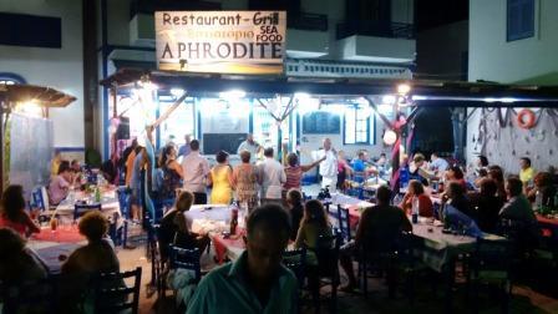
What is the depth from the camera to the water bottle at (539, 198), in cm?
920.7
